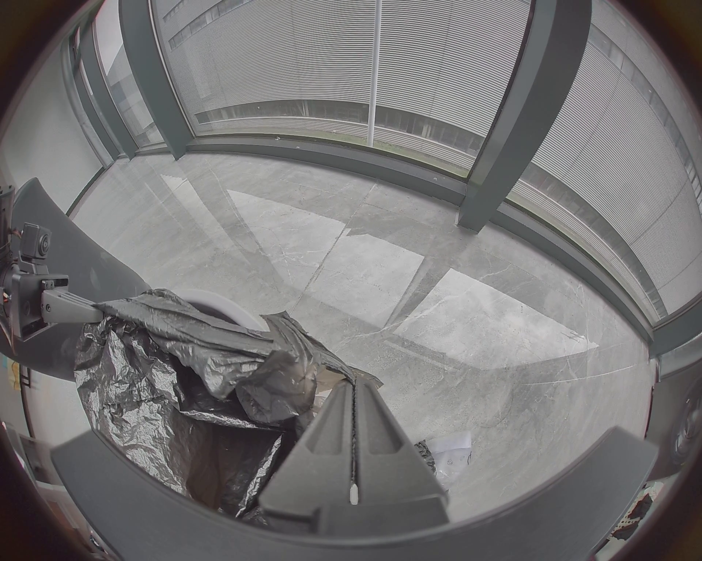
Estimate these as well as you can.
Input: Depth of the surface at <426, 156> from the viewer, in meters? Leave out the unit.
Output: 0.47
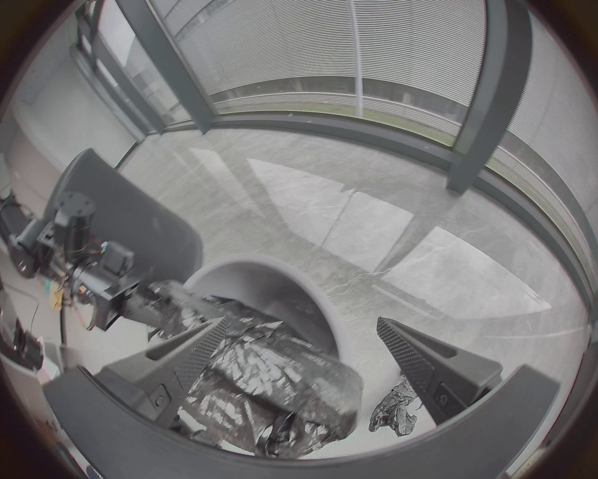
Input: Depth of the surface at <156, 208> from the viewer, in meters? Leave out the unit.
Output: 0.32
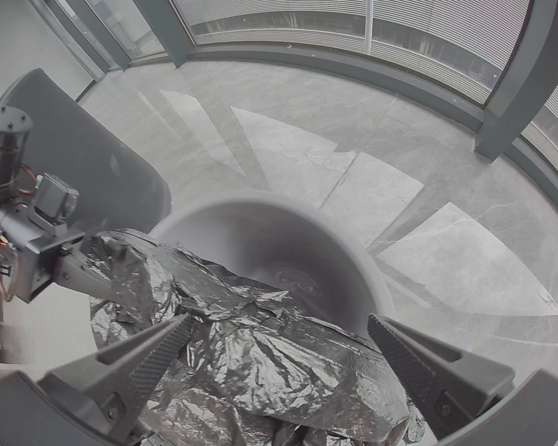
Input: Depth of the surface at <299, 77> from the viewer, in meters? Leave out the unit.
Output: 0.52
